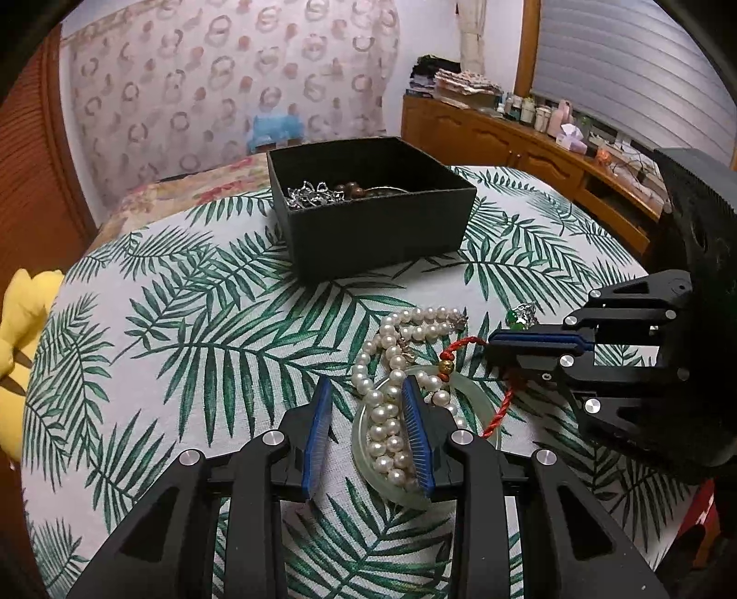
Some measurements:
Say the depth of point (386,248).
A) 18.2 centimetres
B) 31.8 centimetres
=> A
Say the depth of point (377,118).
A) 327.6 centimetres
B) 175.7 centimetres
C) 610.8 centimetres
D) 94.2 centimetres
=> B
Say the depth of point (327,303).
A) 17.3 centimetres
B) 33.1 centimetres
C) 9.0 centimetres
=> A
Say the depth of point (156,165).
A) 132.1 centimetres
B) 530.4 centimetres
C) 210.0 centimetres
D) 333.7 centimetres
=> A
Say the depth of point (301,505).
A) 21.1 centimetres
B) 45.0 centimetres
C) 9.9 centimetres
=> C
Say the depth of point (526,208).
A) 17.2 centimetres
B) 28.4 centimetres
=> B
